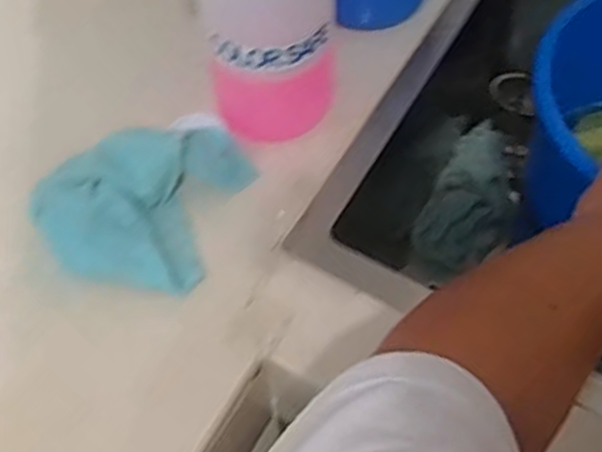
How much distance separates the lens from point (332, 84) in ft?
1.999

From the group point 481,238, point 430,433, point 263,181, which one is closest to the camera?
point 430,433

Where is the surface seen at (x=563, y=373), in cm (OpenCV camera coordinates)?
(11.7, 6.3, 34.4)

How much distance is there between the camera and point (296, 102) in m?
0.584

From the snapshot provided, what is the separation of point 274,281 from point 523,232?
36.1 cm

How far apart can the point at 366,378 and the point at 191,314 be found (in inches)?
9.12

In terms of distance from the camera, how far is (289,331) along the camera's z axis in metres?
0.503

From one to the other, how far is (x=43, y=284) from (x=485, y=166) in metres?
0.466

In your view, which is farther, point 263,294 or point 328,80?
point 328,80

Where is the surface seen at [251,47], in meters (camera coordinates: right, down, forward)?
(-0.034, -0.122, 0.494)

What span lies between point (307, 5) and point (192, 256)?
0.191 m

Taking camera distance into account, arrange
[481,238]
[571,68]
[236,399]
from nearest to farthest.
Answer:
[236,399] → [571,68] → [481,238]

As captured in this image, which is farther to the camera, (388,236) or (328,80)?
(388,236)

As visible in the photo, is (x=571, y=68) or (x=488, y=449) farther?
(x=571, y=68)

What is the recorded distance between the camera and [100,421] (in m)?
0.478

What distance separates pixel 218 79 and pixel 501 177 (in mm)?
348

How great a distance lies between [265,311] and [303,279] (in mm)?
34

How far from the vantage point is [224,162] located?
542 millimetres

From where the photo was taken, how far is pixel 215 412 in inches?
19.02

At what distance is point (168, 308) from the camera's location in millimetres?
507

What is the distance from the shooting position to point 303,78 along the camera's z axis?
594 millimetres

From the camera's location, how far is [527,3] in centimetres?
76.7

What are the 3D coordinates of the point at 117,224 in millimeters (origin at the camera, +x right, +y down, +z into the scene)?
(-126, -3, 514)
